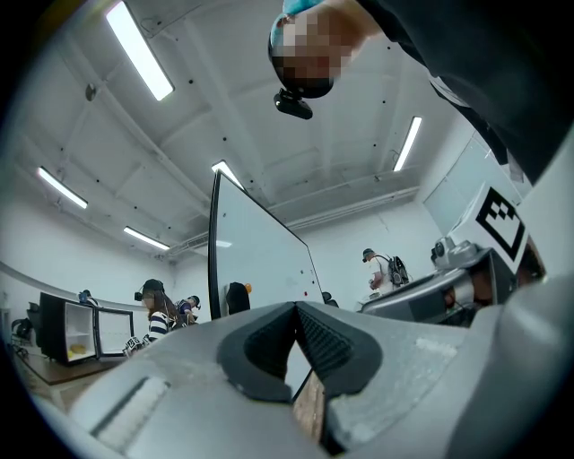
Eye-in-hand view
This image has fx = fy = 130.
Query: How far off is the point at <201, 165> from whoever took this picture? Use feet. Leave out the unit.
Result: 6.7
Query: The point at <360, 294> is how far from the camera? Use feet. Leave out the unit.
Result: 8.3
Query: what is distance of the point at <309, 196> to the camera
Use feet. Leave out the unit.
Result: 10.2
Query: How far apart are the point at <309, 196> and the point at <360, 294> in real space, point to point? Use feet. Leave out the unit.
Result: 8.1
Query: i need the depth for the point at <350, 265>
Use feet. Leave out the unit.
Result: 9.2
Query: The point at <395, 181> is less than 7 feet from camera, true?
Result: No
